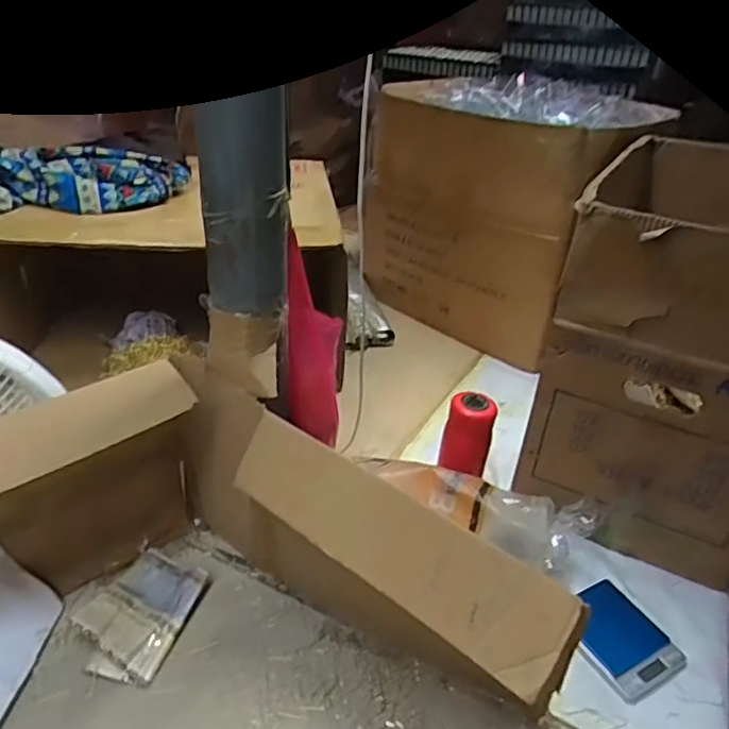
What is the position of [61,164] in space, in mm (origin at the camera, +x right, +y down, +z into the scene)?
(-532, -351, 1051)

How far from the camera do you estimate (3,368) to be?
0.831m

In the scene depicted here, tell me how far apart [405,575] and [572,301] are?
408mm

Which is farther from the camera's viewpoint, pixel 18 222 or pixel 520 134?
pixel 520 134

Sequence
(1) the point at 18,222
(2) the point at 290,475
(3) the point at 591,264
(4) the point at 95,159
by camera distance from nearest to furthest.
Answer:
(2) the point at 290,475 < (3) the point at 591,264 < (1) the point at 18,222 < (4) the point at 95,159

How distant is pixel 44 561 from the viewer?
2.484ft

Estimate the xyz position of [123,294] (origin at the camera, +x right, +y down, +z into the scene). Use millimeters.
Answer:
(-495, -143, 1233)

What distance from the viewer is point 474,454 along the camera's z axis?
0.870 meters

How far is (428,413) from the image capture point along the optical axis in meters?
1.110

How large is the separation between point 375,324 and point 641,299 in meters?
0.758

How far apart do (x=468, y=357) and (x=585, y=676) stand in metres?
0.783

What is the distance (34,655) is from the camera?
67.9 centimetres

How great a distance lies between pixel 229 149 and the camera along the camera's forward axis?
0.573m

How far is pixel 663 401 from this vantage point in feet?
3.225

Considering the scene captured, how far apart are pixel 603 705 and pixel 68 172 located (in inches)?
43.93

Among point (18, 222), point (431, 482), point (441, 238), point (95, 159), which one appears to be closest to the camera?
point (431, 482)

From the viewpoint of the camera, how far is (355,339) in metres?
1.363

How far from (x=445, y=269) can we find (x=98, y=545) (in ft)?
3.000

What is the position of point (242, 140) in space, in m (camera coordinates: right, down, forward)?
(-0.115, -0.212, 0.568)

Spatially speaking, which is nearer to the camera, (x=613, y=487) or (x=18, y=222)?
(x=613, y=487)

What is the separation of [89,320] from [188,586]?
2.306 feet

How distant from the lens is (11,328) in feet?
3.907

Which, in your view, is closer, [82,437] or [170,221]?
[82,437]
